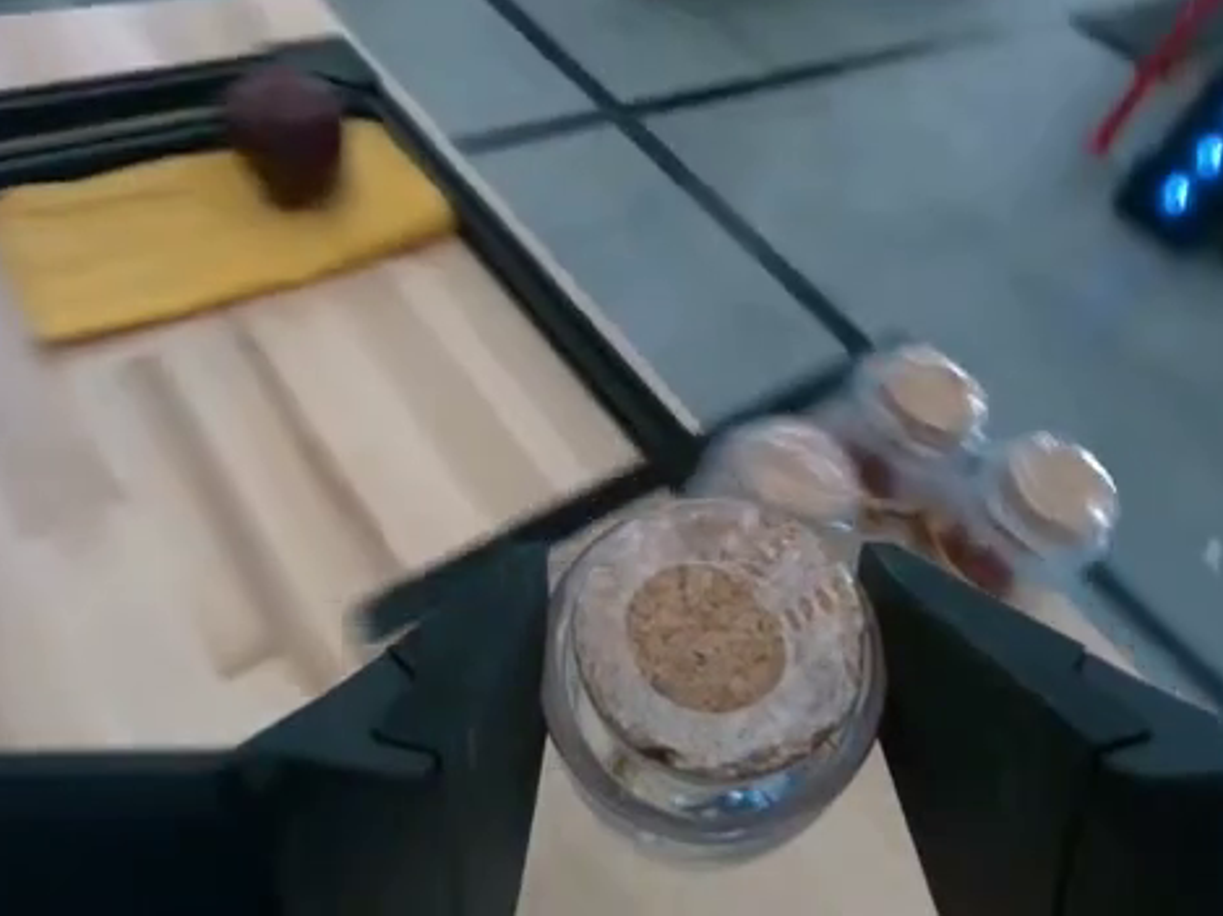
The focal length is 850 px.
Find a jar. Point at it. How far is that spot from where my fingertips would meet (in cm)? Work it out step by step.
Where the fingertips would meet: pixel (714, 587), depth ~ 10.9 cm
Jar: pixel (713, 690), depth ~ 8.5 cm
Ahead = object depth - fingertip depth = 8.5 - 10.9 = -2.4 cm
Right of the fingertips ~ -0.2 cm
Down from the fingertips ~ 0.6 cm
Total distance = sqrt(ahead**2 + right**2 + down**2) = sqrt((-2.4)**2 + (-0.2)**2 + 0.6**2) = 2.5 cm
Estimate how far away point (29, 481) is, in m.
0.375
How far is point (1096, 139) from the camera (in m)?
2.572
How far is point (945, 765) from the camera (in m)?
0.080
